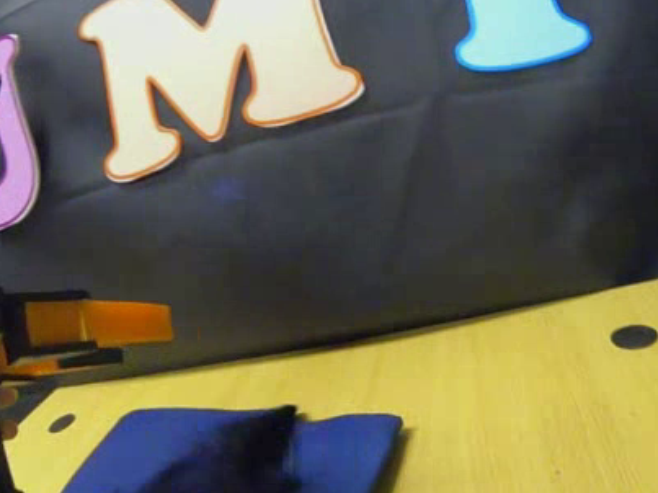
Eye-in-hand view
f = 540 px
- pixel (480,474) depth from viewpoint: 39.4 centimetres
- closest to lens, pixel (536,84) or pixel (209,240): pixel (536,84)
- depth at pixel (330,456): 45.6 centimetres
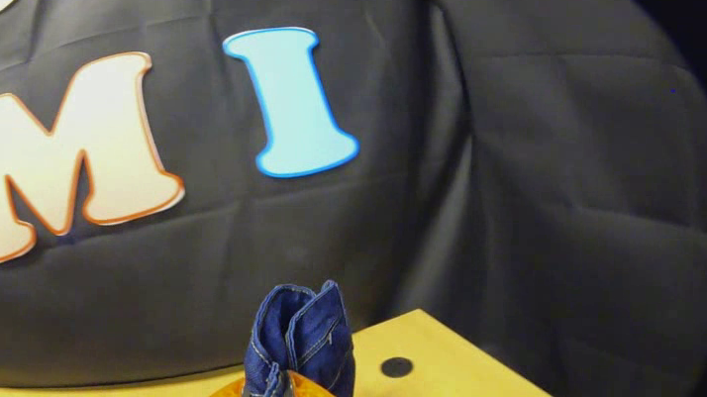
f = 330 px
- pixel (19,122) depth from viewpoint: 27.5 centimetres
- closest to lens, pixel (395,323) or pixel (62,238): pixel (62,238)
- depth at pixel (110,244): 36.2 centimetres
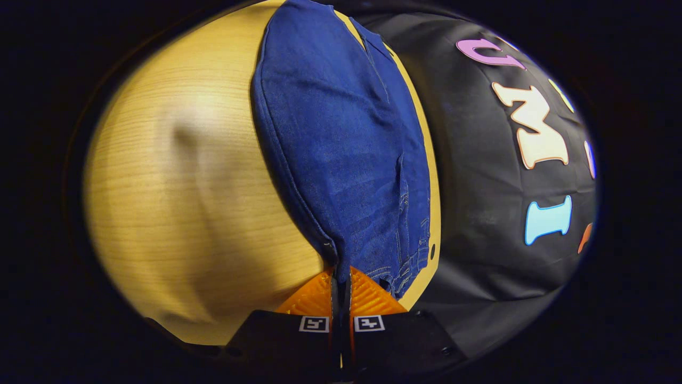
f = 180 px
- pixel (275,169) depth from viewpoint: 9.1 centimetres
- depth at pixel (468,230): 44.9 centimetres
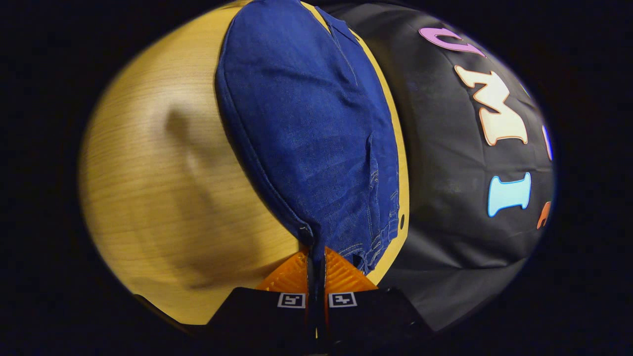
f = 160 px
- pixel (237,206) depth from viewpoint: 8.3 centimetres
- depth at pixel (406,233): 52.7 centimetres
